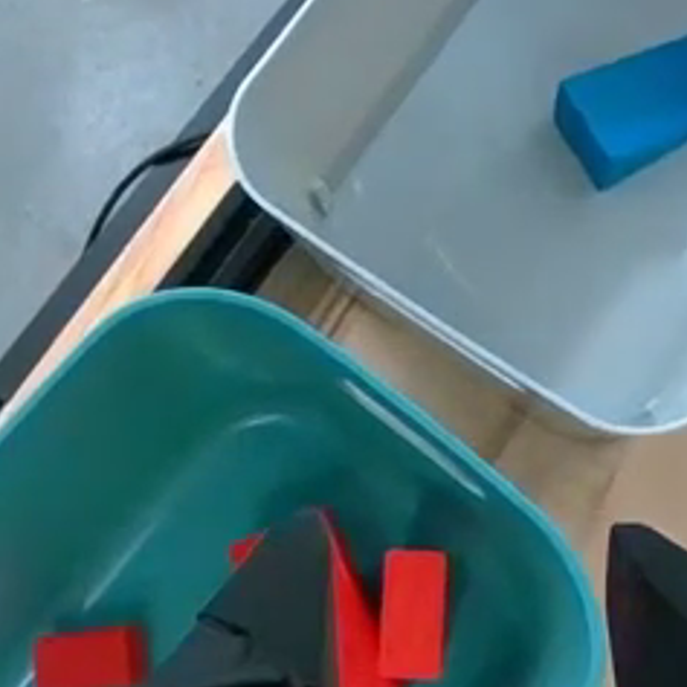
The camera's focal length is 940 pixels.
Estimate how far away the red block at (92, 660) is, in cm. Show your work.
True size ≈ 3.2 cm
Opposite edges: (33, 668), (145, 654)
Apparent size = sqrt((145 - 33)^2 + (668 - 654)^2) = 113 px
Distance = focal length * true size / apparent size = 940 * 3.2 / 113 = 26.6 cm
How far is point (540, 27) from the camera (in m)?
0.31
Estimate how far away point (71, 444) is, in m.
0.24
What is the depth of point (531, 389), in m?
0.22
